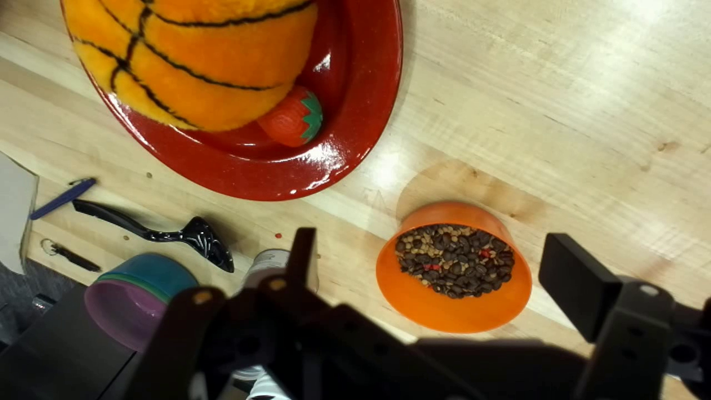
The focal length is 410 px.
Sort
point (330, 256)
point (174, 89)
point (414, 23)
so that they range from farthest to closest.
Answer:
point (330, 256), point (414, 23), point (174, 89)

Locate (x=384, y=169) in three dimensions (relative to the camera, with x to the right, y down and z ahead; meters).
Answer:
(0.022, -0.025, 0.331)

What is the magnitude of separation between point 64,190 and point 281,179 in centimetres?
27.3

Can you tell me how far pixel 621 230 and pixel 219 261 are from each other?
0.354 meters

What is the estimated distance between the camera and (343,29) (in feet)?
0.888

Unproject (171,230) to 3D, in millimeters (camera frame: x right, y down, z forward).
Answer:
(-196, 31, 431)

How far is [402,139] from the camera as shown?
0.313 m

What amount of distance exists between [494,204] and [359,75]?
0.147 meters

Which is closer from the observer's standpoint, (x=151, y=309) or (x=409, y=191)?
(x=409, y=191)

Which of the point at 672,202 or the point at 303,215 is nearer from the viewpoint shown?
the point at 672,202

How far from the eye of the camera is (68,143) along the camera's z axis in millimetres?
399

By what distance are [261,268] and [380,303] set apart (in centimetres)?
12.3

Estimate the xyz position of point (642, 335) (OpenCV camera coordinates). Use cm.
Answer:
(6.3, 3.0, 9.0)

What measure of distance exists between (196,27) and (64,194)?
345 millimetres

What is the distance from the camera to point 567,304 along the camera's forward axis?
0.141m

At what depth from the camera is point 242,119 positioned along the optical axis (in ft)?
0.788

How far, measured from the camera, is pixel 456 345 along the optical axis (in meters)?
0.095

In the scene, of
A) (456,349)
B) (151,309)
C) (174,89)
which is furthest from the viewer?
(151,309)

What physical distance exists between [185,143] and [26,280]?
2071 millimetres

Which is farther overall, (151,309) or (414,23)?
(151,309)

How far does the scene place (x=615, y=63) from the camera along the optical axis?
0.825ft

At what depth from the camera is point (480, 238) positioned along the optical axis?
309 mm

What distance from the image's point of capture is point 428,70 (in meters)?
0.281
